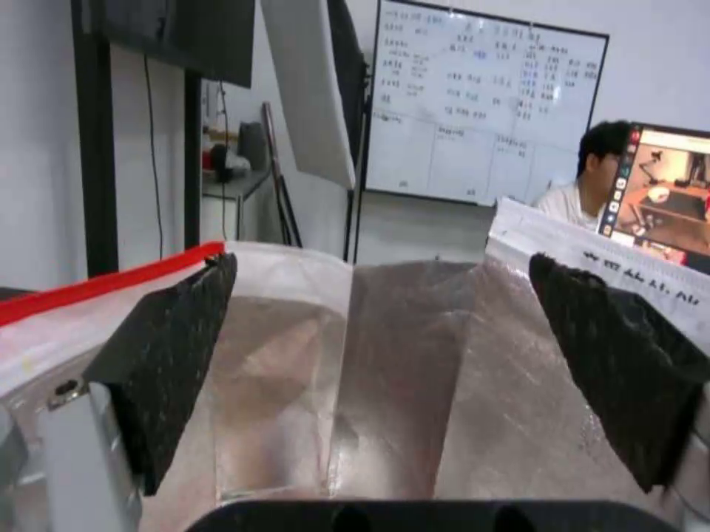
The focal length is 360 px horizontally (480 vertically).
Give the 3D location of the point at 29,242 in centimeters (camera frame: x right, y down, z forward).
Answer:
(-59.1, -3.1, 64.6)

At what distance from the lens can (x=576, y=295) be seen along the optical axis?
106 mm

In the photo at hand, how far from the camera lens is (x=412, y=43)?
2.33 metres

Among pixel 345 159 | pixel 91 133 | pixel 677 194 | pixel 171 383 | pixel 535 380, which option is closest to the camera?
pixel 171 383

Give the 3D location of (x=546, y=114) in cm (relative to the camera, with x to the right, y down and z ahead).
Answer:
(133.3, -79.6, 250.3)

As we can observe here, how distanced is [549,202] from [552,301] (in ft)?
5.87

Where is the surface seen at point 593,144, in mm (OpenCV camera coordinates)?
(1071, -410, 1607)

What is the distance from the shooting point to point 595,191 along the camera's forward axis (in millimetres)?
1620

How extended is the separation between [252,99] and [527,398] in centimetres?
251.6

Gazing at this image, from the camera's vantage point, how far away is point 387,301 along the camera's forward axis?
0.869ft

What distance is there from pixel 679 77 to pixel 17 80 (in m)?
3.56

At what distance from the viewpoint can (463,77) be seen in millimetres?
2398

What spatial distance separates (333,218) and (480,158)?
1.11 m

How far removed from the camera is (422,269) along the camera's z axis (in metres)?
0.27

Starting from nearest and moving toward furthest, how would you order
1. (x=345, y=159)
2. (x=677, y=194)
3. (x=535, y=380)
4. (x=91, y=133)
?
1. (x=535, y=380)
2. (x=91, y=133)
3. (x=677, y=194)
4. (x=345, y=159)

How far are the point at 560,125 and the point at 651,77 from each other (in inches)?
28.12

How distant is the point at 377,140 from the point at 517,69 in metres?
1.01

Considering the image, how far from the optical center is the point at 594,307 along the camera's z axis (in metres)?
0.10

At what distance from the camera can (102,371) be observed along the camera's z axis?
7.2cm

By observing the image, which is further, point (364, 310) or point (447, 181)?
point (447, 181)

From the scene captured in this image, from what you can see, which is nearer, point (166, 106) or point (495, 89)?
point (166, 106)

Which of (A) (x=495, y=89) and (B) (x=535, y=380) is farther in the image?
(A) (x=495, y=89)

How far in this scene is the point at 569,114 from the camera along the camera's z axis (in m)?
2.52
